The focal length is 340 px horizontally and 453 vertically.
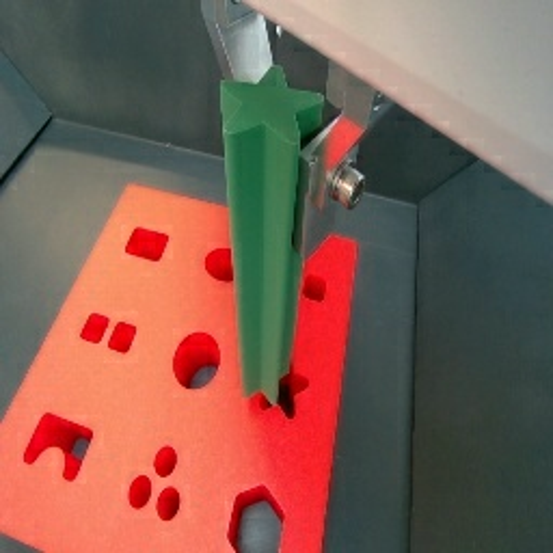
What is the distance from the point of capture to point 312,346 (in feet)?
0.850

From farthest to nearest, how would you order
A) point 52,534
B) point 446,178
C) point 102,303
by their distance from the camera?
point 446,178, point 102,303, point 52,534

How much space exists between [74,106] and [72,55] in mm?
53

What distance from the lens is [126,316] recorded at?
271 mm

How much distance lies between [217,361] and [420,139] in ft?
0.873

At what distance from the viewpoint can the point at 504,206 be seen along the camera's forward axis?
0.297 m

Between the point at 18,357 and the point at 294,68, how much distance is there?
0.342 meters

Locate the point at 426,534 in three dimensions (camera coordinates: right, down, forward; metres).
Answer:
(0.110, 0.137, 0.235)

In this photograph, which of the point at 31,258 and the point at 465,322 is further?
the point at 31,258

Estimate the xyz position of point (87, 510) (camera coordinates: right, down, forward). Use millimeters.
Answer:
(-116, 112, 212)

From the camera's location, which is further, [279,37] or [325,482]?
[279,37]

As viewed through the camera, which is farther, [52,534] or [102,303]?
[102,303]

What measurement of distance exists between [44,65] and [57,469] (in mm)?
390

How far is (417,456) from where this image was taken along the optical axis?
265 millimetres

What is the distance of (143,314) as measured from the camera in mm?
272

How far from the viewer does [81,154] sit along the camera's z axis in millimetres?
428

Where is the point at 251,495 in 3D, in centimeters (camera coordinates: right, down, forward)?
(-1.3, 11.2, 22.9)

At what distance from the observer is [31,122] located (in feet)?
1.446

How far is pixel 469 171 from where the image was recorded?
343mm

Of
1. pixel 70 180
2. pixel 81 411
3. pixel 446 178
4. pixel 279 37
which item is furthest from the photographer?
pixel 70 180

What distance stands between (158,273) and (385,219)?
0.247 m

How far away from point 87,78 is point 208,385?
352mm

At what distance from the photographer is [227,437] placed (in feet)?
0.756
